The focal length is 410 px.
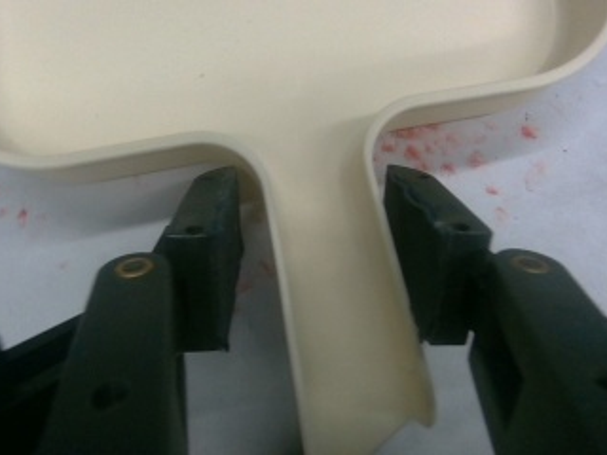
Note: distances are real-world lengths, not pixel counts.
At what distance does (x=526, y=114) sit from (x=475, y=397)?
79mm

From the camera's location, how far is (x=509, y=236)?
0.363 feet

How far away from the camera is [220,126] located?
10.4 centimetres

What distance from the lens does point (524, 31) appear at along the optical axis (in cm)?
11.2

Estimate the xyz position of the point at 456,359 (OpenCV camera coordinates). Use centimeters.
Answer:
(3.6, 3.2, 9.9)

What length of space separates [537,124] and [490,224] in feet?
0.111

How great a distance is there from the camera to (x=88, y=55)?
0.350 ft

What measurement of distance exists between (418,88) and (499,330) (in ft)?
0.226

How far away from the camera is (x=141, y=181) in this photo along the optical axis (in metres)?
0.105

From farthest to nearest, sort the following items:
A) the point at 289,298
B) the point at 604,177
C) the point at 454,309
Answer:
the point at 604,177
the point at 289,298
the point at 454,309

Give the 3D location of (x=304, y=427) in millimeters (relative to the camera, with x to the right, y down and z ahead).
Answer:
(0, 44, 89)

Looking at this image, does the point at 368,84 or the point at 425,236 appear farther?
the point at 368,84

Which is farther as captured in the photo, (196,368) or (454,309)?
(196,368)

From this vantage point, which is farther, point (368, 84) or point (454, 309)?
point (368, 84)

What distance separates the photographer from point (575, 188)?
0.115m

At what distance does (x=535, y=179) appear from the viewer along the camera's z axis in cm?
11.5

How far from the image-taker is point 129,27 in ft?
0.355

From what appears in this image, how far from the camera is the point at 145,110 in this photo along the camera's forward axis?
0.104 metres

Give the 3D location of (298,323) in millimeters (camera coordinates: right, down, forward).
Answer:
(-1, 22, 96)

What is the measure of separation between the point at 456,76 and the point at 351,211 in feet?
0.152

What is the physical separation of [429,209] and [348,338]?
3.6 cm

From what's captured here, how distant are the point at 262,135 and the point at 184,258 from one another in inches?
1.78

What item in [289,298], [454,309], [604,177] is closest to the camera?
[454,309]
